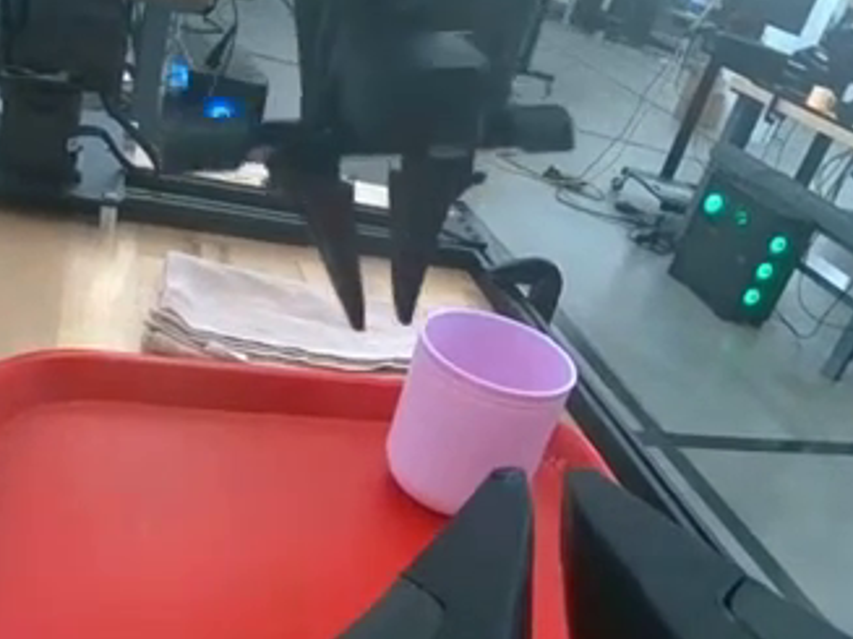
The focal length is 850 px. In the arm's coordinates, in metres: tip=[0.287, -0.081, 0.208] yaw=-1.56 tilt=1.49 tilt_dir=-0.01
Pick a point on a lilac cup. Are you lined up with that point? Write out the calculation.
Lilac cup: pixel (483, 405)
Spot straight below the gripper: below the picture
Gap right in the picture ≈ 0.032 m
Gap up in the picture ≈ 0.281 m
Picture right, in the arm's axes = (cos(yaw), sin(yaw)) = (cos(-1.56), sin(-1.56)) = (0.011, -1.000)
Picture up, in the arm's axes = (-sin(yaw), cos(yaw)) = (1.000, 0.011)
Move = gap right × picture right + gap up × picture up = 0.032 × (0.011, -1.000) + 0.281 × (1.000, 0.011) = (0.281, -0.029) m
Target = tip + move = (0.287, -0.081) + (0.281, -0.029) = (0.568, -0.110) m
Distance to move = √(0.281² + (-0.029)²) = 0.282 m
Lined up (within 0.02 m)? 0.282 ≥ 0.02, so no
